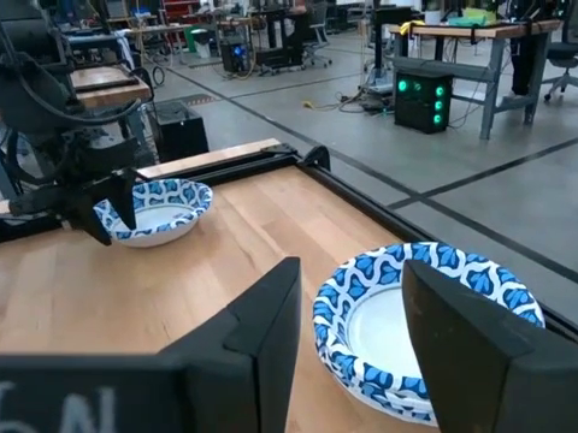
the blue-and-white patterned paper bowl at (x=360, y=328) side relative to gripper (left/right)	Right
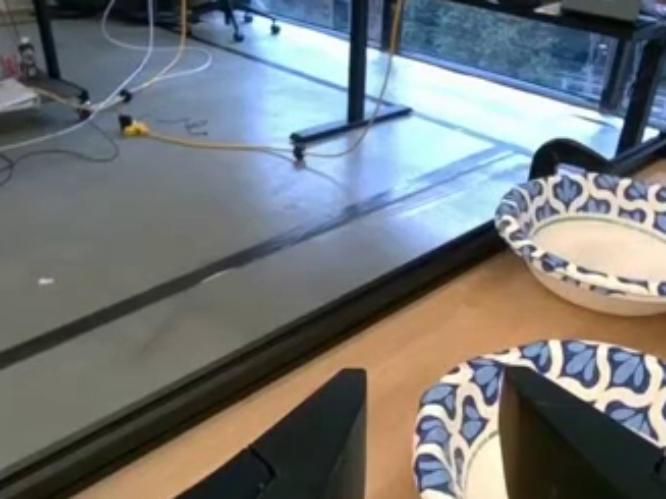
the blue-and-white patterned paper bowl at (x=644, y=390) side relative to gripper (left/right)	Right
